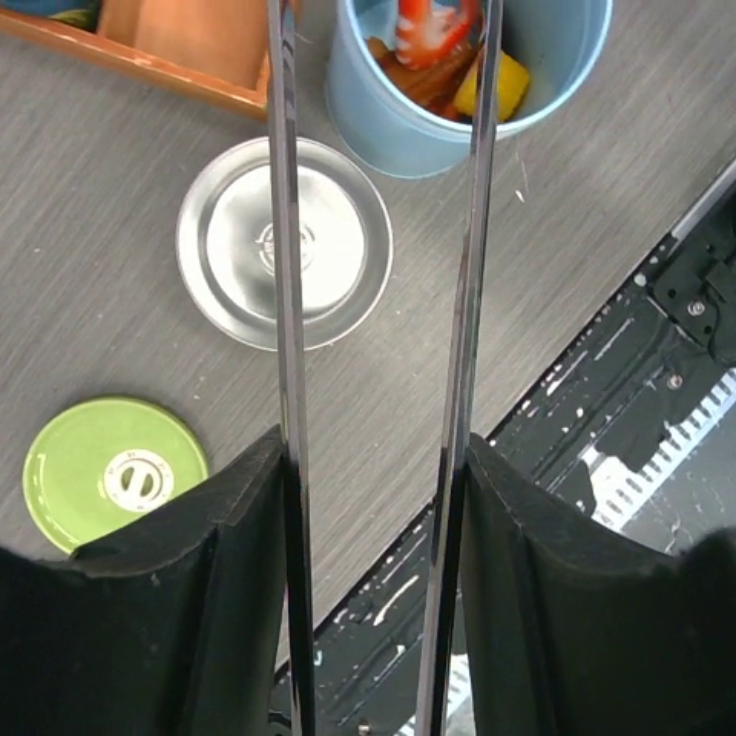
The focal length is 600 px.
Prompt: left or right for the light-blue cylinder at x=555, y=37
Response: Right.

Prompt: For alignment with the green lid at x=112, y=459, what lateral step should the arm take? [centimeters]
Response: 17.1 cm left.

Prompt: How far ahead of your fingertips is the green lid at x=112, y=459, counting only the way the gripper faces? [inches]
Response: 4.7 in.

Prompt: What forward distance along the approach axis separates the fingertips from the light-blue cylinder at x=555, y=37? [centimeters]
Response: 21.4 cm.

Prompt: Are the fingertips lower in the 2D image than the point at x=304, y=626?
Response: No.

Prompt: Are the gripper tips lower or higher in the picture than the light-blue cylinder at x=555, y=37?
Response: Lower.

